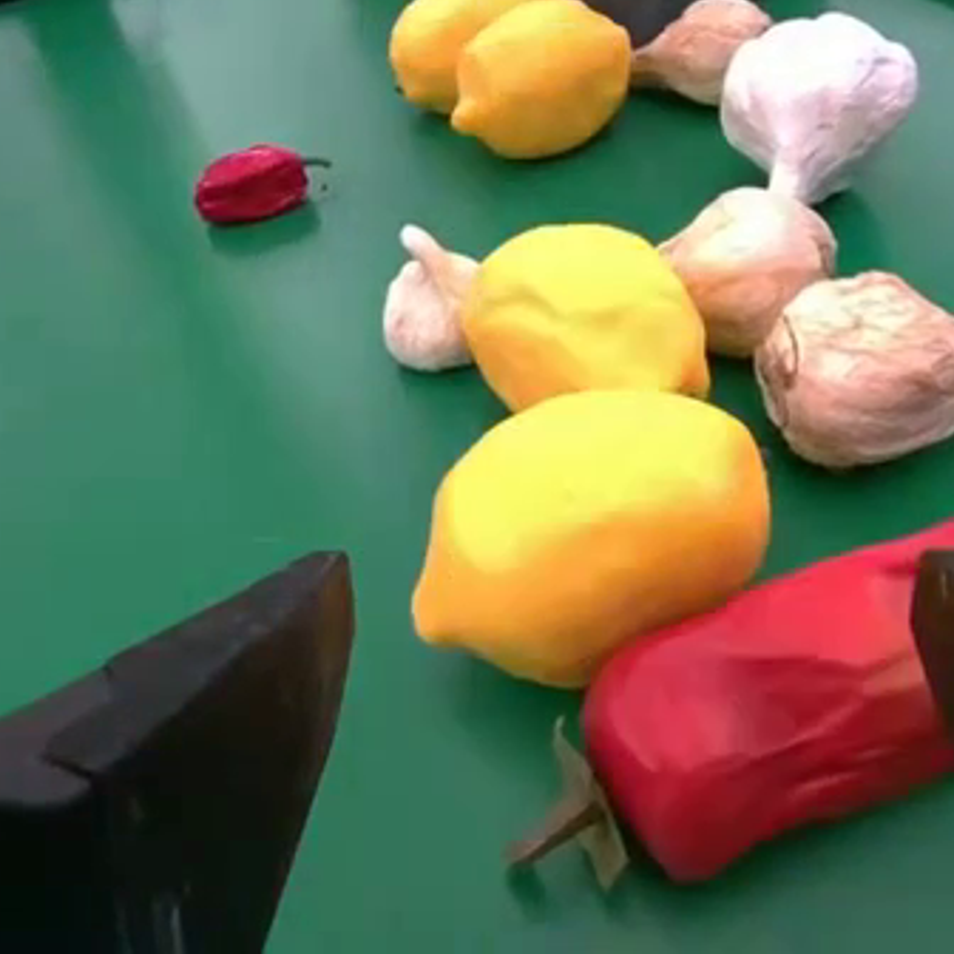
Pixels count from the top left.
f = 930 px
After a horizontal flip of the picture, would the red pepper at column 875, row 674 sit further to the left or right than the lemon?
left
If a visual-servo error is the red pepper at column 875, row 674's pixel position minus the lemon's, does the x part of that error point right or left?
right
